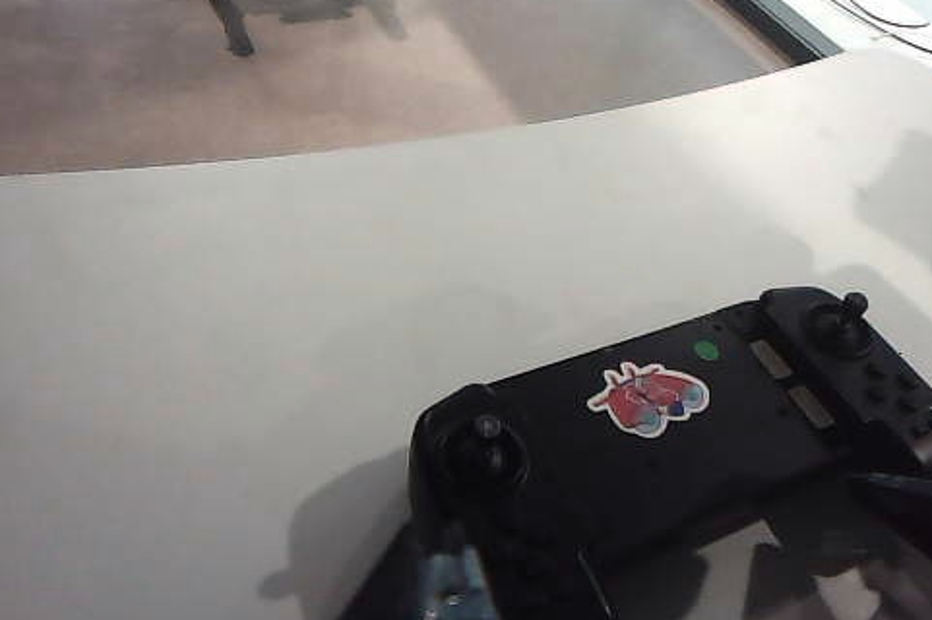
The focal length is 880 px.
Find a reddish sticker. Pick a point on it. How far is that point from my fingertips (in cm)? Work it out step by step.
Where the fingertips would meet: at (426, 558), depth ≈ 9.5 cm
Reddish sticker: at (648, 396), depth ≈ 35.1 cm
Ahead = object depth - fingertip depth = 35.1 - 9.5 = 25.6 cm
Right of the fingertips ≈ 6.3 cm
Down from the fingertips ≈ 3.8 cm
Straight-line distance = √(ahead² + right² + down²) = √(25.6² + 6.3² + 3.8²) = 26.6 cm
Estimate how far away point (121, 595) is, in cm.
29.2
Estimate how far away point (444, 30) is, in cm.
188.4
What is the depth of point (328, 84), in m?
1.680
